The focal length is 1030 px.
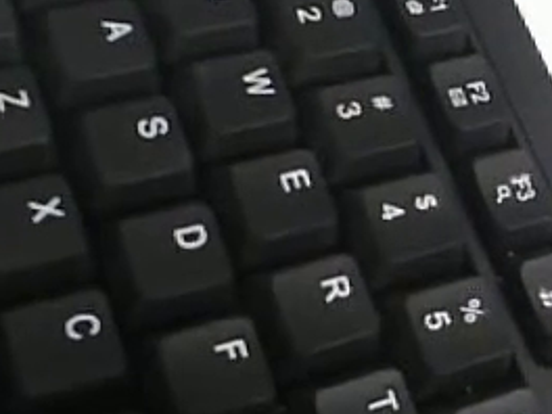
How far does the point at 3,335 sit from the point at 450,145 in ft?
0.26

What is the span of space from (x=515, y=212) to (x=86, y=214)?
68 millimetres

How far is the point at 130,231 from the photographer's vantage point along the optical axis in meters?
0.15

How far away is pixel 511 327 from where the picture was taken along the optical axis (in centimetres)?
16.1

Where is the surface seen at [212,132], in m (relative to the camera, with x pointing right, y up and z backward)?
(-0.010, 0.012, -0.163)

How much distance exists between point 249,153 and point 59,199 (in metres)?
0.03

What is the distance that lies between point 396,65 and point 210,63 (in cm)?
3.3

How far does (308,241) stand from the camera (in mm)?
159

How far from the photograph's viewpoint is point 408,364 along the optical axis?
0.506ft

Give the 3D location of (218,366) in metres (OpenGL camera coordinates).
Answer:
(-0.008, -0.023, -0.146)

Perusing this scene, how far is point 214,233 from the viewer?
6.12 inches

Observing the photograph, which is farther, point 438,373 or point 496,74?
point 496,74

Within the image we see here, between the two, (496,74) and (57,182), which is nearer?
(57,182)

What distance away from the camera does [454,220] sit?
16.4 centimetres

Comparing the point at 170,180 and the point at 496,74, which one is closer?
the point at 170,180

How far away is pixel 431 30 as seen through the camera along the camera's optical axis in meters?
0.18

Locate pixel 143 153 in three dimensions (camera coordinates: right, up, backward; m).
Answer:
(-0.020, 0.008, -0.159)

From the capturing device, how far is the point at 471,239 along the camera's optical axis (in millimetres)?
166

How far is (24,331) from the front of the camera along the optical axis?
0.471ft

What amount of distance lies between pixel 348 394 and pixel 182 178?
0.136 ft

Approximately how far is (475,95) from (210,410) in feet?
0.24
